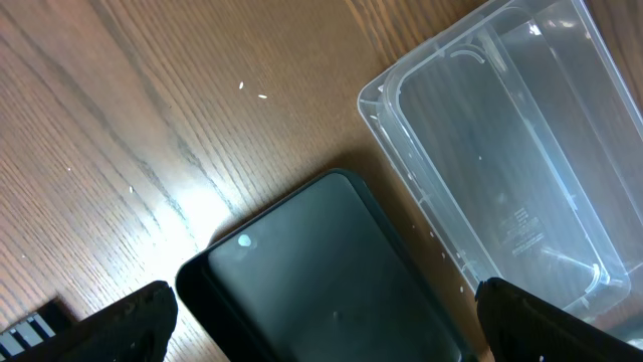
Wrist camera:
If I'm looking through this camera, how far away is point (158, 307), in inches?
Roughly 3.4 in from the viewpoint.

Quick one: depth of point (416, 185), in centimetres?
Roughly 31.7 cm from the viewpoint.

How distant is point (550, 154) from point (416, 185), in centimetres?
About 13.6 cm, straight-line.

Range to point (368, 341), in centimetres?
34.0 cm, roughly.

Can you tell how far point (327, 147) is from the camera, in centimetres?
I'd estimate 30.8 cm.

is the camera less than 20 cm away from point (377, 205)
No

